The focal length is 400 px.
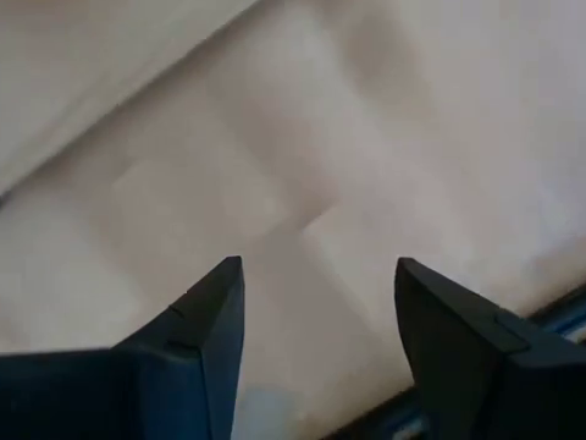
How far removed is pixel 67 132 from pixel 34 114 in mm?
21

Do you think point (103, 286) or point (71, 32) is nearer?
point (71, 32)

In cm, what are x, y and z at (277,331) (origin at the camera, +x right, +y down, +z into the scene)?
(-1.4, 9.8, 34.6)

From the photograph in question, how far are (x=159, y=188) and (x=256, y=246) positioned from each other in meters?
0.089

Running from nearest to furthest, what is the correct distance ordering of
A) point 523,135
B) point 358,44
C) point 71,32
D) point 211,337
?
point 211,337
point 71,32
point 358,44
point 523,135

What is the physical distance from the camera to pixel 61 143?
0.243m

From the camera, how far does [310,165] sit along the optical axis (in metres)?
0.306

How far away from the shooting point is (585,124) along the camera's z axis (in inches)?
12.51

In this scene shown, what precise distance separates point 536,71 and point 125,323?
385 mm

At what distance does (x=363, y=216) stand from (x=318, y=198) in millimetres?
41

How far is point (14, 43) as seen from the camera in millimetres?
224

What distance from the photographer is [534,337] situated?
0.065 m

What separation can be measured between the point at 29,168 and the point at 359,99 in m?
0.231

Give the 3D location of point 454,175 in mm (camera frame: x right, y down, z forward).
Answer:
(130, -36, 320)

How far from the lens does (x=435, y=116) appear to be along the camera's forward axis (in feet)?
0.999

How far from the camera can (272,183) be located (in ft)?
1.008

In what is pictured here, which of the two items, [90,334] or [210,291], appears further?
[90,334]

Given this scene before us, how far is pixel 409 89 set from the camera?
29.7 centimetres

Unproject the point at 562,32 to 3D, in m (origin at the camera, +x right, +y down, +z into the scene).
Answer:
(0.201, -0.140, 0.295)

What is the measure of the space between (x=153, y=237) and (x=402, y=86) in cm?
22.5

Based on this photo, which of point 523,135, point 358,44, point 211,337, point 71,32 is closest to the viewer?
point 211,337

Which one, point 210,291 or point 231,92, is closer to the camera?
point 210,291

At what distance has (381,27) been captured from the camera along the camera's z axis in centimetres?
28.2
